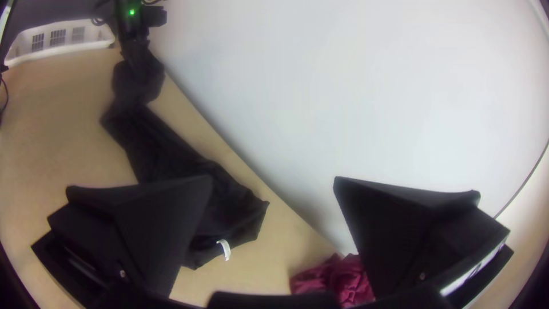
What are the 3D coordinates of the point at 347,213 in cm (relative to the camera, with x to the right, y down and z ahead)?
(3.7, 4.1, 8.8)

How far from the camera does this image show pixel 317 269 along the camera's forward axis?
37.6 cm

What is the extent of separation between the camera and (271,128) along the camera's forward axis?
0.63 metres

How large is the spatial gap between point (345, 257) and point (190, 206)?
0.46 meters

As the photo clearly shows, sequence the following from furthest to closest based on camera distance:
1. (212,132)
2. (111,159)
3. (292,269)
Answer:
(212,132)
(292,269)
(111,159)

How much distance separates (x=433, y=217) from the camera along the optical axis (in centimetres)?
3.9

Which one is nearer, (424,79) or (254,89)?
(424,79)

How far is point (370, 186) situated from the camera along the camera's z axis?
2.87 inches

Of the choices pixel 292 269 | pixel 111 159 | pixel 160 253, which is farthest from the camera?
pixel 292 269

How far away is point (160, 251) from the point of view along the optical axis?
0.182 feet

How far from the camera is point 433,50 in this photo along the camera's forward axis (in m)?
0.35

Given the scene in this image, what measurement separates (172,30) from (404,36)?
0.90m

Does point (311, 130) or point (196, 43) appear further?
point (196, 43)

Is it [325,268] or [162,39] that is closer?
[325,268]

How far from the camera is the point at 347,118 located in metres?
0.51

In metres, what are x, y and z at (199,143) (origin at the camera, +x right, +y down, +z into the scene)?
(-0.205, 0.032, 0.504)

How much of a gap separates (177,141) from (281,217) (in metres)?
0.33

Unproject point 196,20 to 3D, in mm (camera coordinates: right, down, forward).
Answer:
(-313, -439, 647)

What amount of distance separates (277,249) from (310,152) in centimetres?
30.1

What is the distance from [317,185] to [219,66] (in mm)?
530

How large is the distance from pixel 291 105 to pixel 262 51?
19.0cm

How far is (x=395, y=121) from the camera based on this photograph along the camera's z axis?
45.3cm

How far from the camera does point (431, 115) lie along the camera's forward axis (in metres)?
0.40
